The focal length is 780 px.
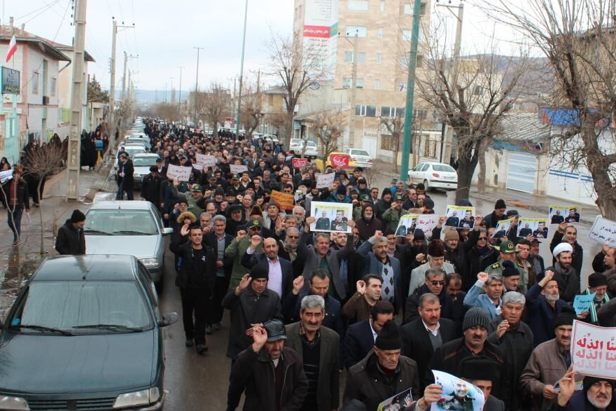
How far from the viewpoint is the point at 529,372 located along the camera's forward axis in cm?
614

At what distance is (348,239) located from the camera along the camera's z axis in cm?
1036

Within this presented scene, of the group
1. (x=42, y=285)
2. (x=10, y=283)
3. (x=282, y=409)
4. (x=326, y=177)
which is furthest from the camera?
(x=326, y=177)

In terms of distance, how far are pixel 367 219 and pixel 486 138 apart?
748 cm

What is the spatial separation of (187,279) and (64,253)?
9.42 ft

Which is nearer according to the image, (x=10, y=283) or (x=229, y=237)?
(x=229, y=237)

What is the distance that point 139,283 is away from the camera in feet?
28.0

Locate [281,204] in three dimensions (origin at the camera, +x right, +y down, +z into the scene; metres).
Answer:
(-0.51, -0.01, 15.18)

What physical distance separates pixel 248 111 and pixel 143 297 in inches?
1981

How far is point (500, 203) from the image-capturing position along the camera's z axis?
45.0ft

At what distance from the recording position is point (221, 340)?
434 inches

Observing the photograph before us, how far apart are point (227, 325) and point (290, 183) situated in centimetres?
660

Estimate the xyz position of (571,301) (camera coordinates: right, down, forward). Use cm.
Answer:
(324, 118, 947)

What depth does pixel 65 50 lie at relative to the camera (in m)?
48.2

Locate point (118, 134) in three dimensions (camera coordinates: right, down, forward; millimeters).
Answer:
(-15946, -6014, 66495)

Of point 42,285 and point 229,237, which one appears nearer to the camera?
point 42,285

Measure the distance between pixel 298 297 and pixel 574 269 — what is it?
3675mm

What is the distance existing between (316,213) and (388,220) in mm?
3138

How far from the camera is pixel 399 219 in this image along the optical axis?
13743 millimetres

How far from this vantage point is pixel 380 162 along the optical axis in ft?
203

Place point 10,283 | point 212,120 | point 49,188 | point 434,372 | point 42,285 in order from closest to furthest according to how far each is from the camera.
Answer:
point 434,372
point 42,285
point 10,283
point 49,188
point 212,120

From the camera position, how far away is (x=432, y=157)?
5492 cm

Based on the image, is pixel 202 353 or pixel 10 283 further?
pixel 10 283
